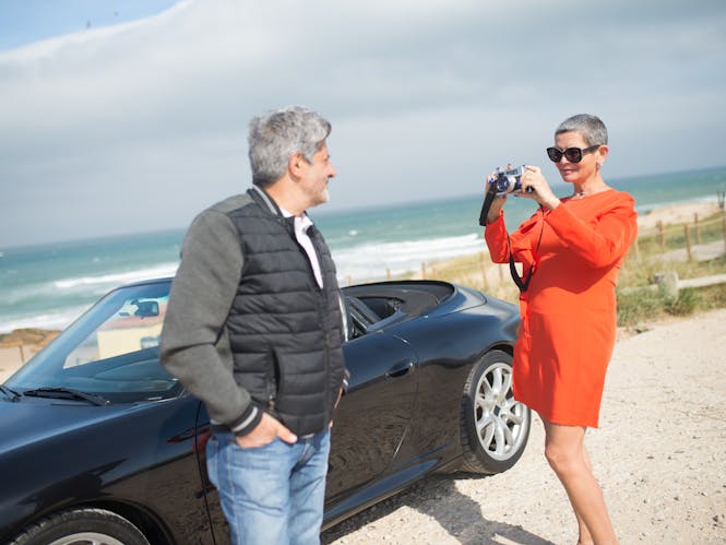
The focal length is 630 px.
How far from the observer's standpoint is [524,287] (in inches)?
107

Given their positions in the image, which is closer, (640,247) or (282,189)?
(282,189)

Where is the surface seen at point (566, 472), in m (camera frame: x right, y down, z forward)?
(0.81, 0.80, 2.51)

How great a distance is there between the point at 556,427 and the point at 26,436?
6.72 ft

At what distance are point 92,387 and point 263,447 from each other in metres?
1.51

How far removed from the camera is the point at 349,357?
3109 mm

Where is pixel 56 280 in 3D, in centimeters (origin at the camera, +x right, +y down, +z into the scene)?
(-2712, 68, 5632)

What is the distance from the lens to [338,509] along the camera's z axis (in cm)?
286

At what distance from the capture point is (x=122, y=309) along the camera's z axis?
3.36 meters

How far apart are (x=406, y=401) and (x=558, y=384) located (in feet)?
3.20

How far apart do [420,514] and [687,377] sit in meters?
3.01

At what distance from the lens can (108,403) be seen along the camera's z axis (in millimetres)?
2645

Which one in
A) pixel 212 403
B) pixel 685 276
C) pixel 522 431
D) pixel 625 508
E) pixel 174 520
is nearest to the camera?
pixel 212 403

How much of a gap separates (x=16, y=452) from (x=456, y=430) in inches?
87.2

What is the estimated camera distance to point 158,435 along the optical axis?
2.41 meters

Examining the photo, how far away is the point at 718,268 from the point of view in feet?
33.4

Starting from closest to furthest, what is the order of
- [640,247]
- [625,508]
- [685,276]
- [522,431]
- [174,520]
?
[174,520] → [625,508] → [522,431] → [685,276] → [640,247]

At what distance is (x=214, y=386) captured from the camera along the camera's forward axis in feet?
5.21

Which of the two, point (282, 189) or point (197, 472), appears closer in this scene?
point (282, 189)

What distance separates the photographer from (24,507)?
2065mm

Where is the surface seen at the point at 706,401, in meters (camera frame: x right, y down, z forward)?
(2.54, 0.95, 4.61)

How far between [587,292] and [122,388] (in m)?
2.03

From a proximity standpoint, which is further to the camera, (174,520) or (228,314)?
(174,520)
